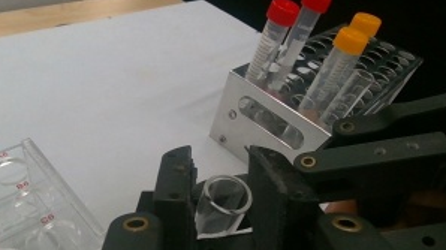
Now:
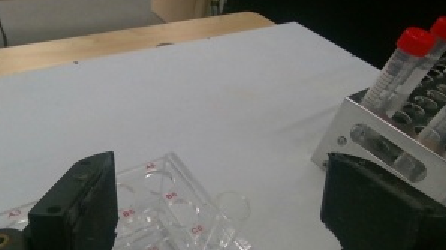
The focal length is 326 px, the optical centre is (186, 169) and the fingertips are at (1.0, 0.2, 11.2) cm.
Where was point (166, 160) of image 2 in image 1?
[23, 147]
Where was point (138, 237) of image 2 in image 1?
out of view
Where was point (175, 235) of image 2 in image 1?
[22, 228]
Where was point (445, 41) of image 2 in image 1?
[314, 12]
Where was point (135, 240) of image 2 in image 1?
out of view
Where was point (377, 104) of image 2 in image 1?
[259, 75]
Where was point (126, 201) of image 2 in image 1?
out of view
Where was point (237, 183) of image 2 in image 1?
[130, 166]
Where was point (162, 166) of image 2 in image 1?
[17, 154]
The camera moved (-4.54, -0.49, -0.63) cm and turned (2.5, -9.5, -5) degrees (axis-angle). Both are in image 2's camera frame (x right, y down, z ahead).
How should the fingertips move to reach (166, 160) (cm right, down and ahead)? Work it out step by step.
Same point in image 1: (23, 147)
Lens distortion: small
With the camera's turn undone = (23, 147) rotated by (-2.5, 9.5, 5) degrees = (88, 151)
Disparity in x = 88 - 166 = -78 px
Pixels from centre = 88 - 186 = -98 px
Depth = (focal length * move right - pixels from centre * move ahead) / disparity = (326 * (-4.54) - (-98) * (-0.63)) / (-78) = (-1480.04 - 61.74) / (-78) = -1541.78 / (-78) = 19.8 cm
Right of the camera = (x - centre x) * depth / focal length = (166 - 186) * 19.8 / 326 = -1.2 cm
Down from the camera = (y - centre y) * depth / focal length = (160 - 169) * 19.8 / 326 = -0.5 cm
From the fingertips = (right, down, depth) - fingertips = (-1.2, -0.5, 19.8) - (1.0, 0.2, 11.2) = (-2.2, -0.7, 8.6) cm
Between the fingers? no
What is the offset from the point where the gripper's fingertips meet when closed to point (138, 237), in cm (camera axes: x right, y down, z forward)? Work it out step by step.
Same point in image 1: out of view, so can't triangulate
Estimated depth ~ 15.7 cm
Right of the camera = (x - centre x) * depth / focal length = (138 - 186) * 15.7 / 326 = -2.3 cm
Down from the camera = (y - centre y) * depth / focal length = (237 - 169) * 15.7 / 326 = 3.3 cm
From the fingertips = (right, down, depth) - fingertips = (-2.3, 3.3, 15.7) - (1.0, 0.2, 11.2) = (-3.3, 3.1, 4.5) cm
Between the fingers? no
